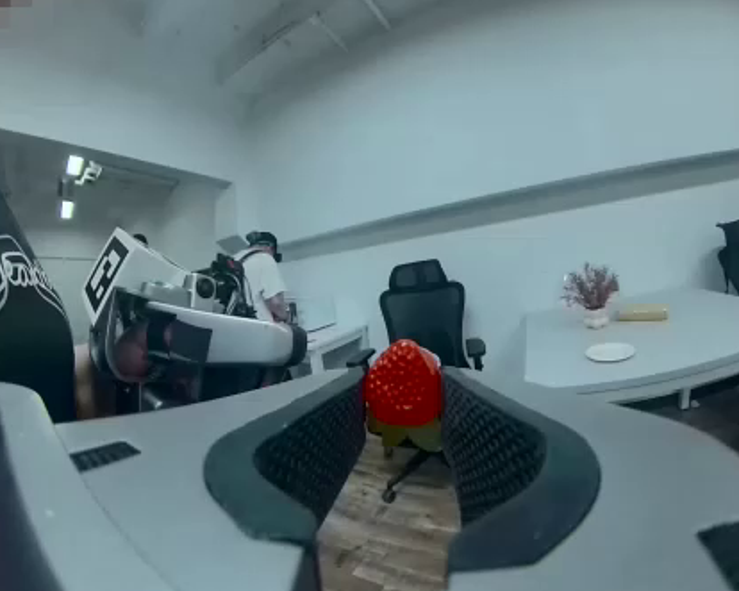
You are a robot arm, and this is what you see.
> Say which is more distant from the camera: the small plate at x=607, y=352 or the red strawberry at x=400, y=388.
The small plate.
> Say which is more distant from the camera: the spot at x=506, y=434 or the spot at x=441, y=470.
The spot at x=441, y=470.
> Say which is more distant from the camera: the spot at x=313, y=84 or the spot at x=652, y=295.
The spot at x=313, y=84.
